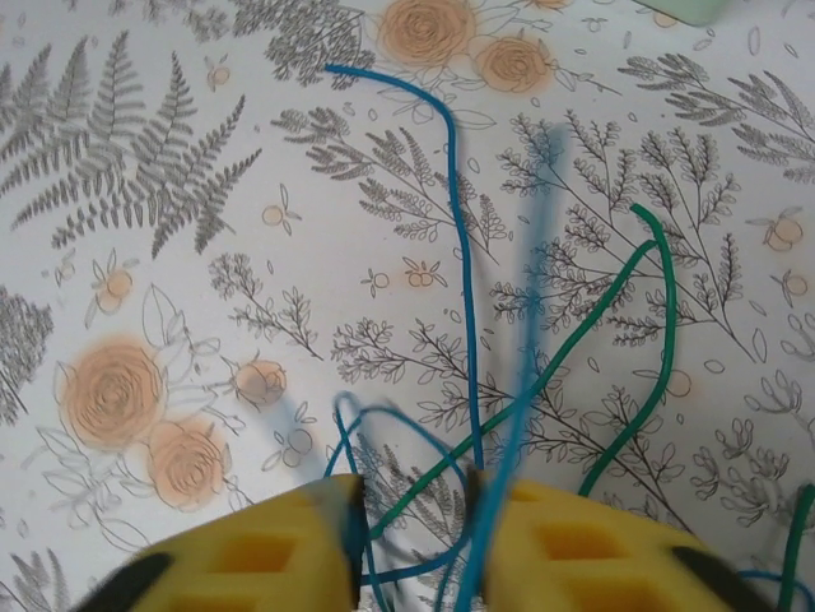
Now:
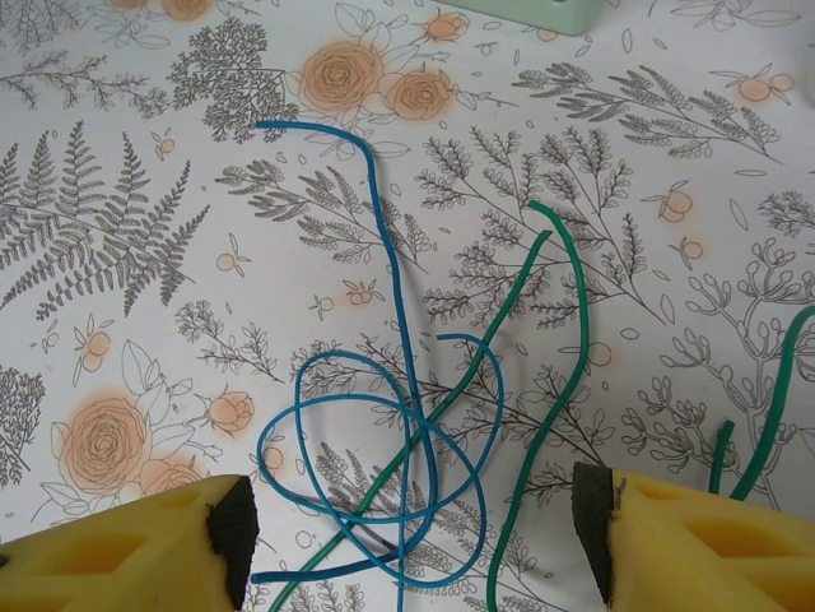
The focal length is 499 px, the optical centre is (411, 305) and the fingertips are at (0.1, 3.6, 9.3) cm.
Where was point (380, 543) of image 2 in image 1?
[409, 553]
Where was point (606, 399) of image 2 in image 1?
[679, 434]
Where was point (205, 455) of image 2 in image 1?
[225, 426]
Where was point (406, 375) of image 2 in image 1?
[463, 374]
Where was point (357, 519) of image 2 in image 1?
[387, 523]
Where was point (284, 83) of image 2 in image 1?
[362, 26]
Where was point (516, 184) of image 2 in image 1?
[609, 181]
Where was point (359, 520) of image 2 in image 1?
[390, 524]
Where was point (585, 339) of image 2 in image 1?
[666, 365]
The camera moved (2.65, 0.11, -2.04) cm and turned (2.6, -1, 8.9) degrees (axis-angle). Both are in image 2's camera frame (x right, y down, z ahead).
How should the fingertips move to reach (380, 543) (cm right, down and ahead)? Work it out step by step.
Match in image 1: (409, 553)
Lens distortion: small
With the camera's turn undone = (409, 553) rotated by (-2.6, 1, -8.9) degrees = (459, 579)
Disparity in x = 459 − 380 = 79 px
Pixels from centre = 459 − 411 = 48 px
Depth = (focal length × move right − pixels from centre × move ahead) / disparity = (499 × 2.65 − 48 × (-2.04)) / 79 = (1322.35 − (-97.92)) / 79 = 1420.27 / 79 = 18.0 cm
Right of the camera = (x − centre x) × depth / focal length = (380 − 411) × 18.0 / 499 = -1.1 cm
Down from the camera = (y − centre y) × depth / focal length = (543 − 305) × 18.0 / 499 = 8.6 cm
From the fingertips = (right, down, depth) − fingertips = (-1.1, 8.6, 18.0) − (0.1, 3.6, 9.3) = (-1.2, 5.0, 8.7) cm
Between the fingers? no
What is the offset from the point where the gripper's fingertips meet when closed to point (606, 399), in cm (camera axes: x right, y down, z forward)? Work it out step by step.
Match in image 1: (679, 434)
Lens distortion: small
With the camera's turn undone = (679, 434) rotated by (-2.6, 1, -8.9) degrees = (712, 415)
Disparity in x = 712 − 606 = 106 px
Pixels from centre = 712 − 411 = 301 px
Depth = (focal length × move right − pixels from centre × move ahead) / disparity = (499 × 2.65 − 301 × (-2.04)) / 106 = (1322.35 − (-614.04)) / 106 = 1936.39 / 106 = 18.3 cm
Right of the camera = (x − centre x) × depth / focal length = (606 − 411) × 18.3 / 499 = 7.2 cm
Down from the camera = (y − centre y) × depth / focal length = (399 − 305) × 18.3 / 499 = 3.4 cm
From the fingertips = (right, down, depth) − fingertips = (7.2, 3.4, 18.3) − (0.1, 3.6, 9.3) = (7.1, -0.2, 9.0) cm
Between the fingers? no
